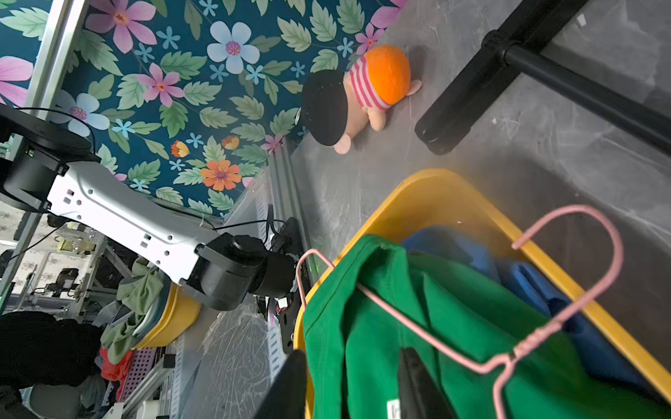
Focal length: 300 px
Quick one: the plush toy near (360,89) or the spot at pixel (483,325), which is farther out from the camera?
plush toy near (360,89)
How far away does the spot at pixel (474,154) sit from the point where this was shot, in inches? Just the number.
12.9
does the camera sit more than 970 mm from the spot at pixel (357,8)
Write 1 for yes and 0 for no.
0
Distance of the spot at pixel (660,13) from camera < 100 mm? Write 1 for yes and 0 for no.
0
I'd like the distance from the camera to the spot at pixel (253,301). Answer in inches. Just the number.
22.5
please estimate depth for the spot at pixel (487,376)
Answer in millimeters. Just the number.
171
